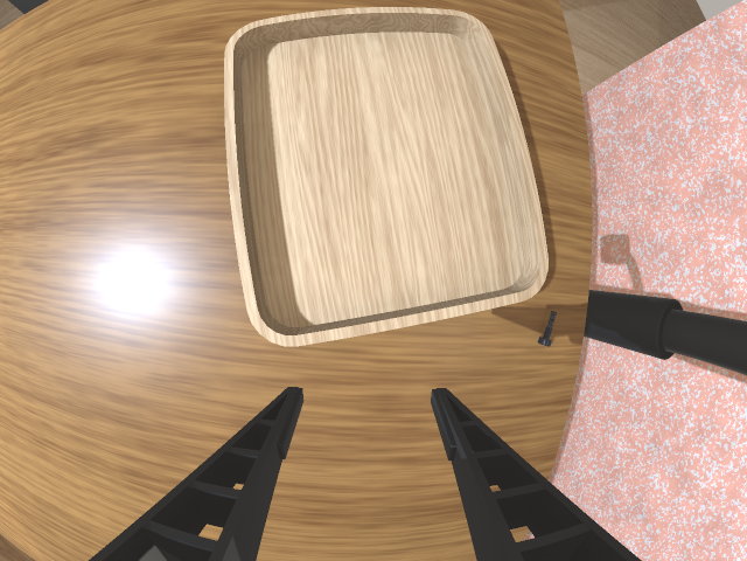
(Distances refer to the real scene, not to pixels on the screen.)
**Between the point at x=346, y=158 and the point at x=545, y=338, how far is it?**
26.5 centimeters.

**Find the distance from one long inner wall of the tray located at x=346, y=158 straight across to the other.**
24.4 centimeters.

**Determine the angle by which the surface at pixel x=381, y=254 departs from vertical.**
90 deg.

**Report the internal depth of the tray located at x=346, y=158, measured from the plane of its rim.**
3.2 centimeters.

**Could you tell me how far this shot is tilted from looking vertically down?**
7 deg.

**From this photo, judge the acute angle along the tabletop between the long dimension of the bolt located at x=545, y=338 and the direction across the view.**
72 deg.

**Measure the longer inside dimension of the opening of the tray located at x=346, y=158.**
28.2 centimeters.

